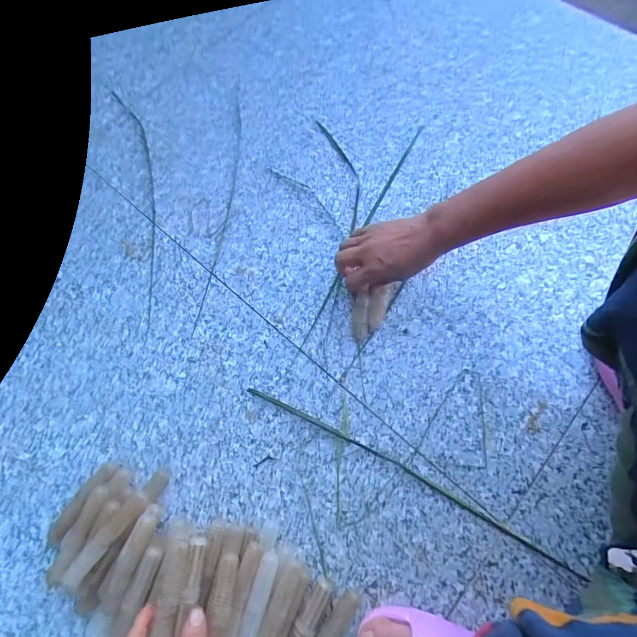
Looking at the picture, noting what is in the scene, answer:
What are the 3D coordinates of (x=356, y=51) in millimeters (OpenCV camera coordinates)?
(64, -448, 621)

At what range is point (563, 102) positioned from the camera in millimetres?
609

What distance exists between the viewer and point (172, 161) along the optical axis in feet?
1.892

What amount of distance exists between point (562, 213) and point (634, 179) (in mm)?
56

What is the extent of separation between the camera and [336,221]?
53.6cm

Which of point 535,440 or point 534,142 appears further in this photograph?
point 534,142

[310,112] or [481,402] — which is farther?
[310,112]

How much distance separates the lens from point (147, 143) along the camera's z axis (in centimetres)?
59.1

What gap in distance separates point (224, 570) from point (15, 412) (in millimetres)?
332

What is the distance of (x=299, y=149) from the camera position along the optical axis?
57.3cm

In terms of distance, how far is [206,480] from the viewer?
42.7 centimetres

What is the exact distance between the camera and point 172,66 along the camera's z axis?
628mm

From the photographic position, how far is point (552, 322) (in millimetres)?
478

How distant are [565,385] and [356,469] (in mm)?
275

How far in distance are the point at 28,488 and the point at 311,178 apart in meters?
0.539

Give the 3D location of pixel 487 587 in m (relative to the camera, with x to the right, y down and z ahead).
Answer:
(0.172, 0.273, 0.375)

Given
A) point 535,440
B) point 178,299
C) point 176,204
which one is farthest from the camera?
point 176,204

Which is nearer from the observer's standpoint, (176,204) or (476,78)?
(176,204)

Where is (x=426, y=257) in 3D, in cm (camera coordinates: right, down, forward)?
(11.9, -6.8, 40.7)

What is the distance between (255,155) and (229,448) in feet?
1.406

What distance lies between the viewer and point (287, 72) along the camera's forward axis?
61.9 centimetres

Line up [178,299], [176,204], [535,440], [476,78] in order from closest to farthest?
[535,440] → [178,299] → [176,204] → [476,78]

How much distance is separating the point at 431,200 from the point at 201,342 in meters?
0.386
